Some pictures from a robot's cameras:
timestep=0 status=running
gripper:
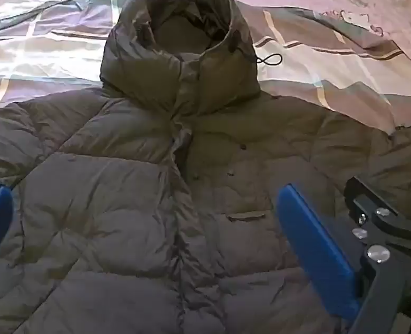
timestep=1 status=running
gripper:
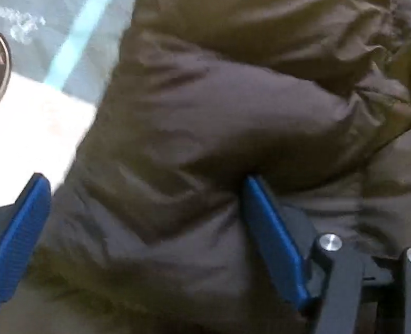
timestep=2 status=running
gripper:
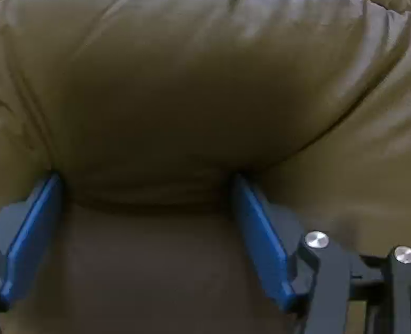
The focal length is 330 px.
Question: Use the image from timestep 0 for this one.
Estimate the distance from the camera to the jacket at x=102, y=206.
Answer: around 38.3 cm

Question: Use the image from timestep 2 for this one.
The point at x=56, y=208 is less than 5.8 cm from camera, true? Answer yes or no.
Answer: no

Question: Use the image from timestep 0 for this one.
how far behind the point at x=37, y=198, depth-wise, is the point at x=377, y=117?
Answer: around 20.2 cm

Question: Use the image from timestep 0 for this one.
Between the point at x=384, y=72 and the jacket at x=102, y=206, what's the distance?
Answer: around 70.0 cm

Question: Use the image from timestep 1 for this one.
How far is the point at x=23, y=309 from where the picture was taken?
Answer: around 14.7 cm

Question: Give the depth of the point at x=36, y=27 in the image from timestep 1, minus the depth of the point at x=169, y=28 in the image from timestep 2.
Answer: 9.5 cm

